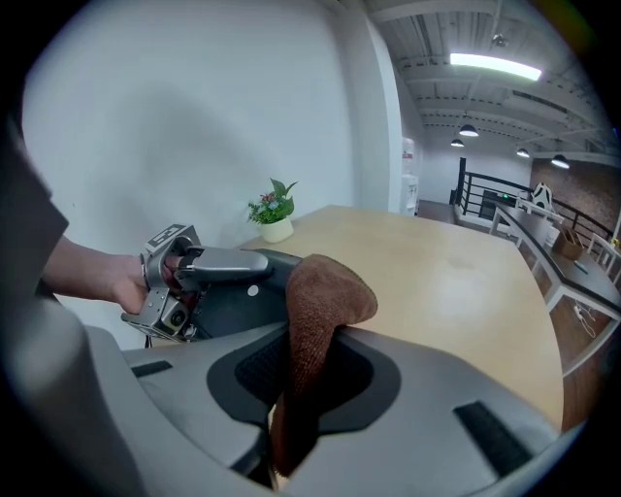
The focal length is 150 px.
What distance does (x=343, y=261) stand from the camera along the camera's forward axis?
39.3 cm

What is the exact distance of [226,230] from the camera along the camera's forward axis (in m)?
0.526

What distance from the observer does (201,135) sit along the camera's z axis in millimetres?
357

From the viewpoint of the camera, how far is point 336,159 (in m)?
0.885

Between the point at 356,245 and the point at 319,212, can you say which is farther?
the point at 319,212

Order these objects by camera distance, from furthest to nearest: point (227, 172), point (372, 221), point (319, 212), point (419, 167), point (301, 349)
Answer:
point (419, 167) → point (319, 212) → point (372, 221) → point (227, 172) → point (301, 349)

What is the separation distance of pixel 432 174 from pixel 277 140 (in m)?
5.398

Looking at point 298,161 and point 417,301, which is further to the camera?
point 298,161

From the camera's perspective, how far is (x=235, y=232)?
55.3 cm

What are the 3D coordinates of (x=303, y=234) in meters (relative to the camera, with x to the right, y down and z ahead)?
(-0.026, -0.054, 0.580)

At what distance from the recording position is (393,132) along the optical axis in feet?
3.008

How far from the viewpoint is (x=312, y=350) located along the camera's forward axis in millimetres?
75

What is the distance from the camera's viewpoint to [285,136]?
1.936 feet

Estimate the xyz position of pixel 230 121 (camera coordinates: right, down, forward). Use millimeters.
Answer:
(-300, -477, 408)

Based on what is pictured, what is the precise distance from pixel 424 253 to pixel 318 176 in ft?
2.265

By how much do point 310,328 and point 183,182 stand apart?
22.61 inches

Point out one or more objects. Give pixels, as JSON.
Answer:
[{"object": "cloth", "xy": [328, 291]}]

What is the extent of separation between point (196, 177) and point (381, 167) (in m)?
1.210
